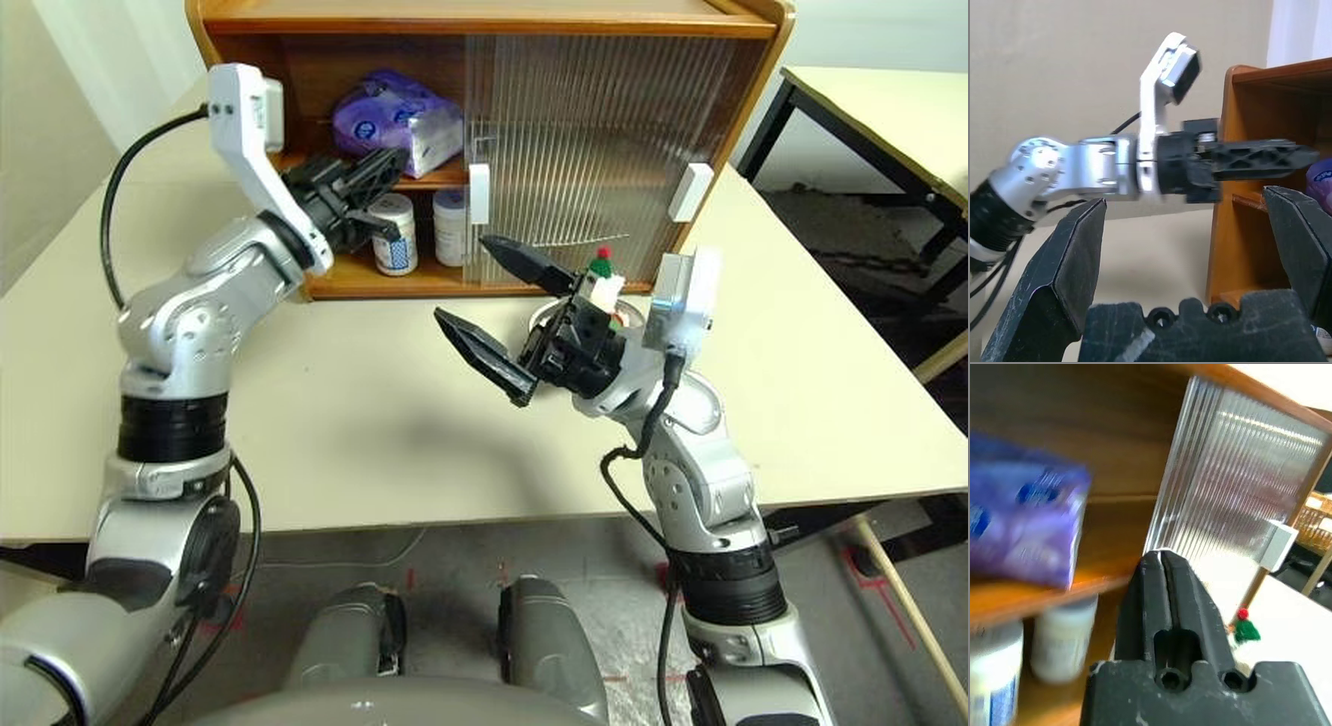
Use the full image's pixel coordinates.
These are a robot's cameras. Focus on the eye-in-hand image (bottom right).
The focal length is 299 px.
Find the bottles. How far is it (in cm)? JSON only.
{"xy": [1061, 635], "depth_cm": 24.8}
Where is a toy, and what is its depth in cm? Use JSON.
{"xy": [1244, 628], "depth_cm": 33.1}
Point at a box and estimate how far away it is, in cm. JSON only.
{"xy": [990, 523], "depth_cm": 15.3}
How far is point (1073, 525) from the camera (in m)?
0.158
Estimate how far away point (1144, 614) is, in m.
0.073
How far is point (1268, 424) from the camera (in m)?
0.225
